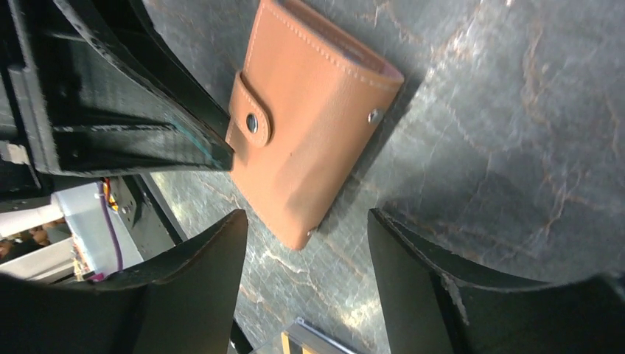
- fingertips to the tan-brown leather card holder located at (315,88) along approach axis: 25 millimeters.
